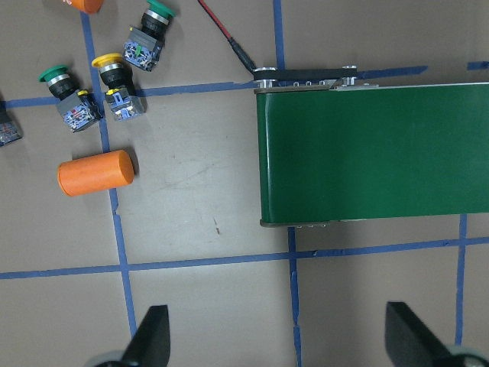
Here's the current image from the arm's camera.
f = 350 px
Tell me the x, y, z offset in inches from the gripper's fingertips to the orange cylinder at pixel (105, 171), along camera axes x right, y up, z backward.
(-7.3, 2.9, -10.8)
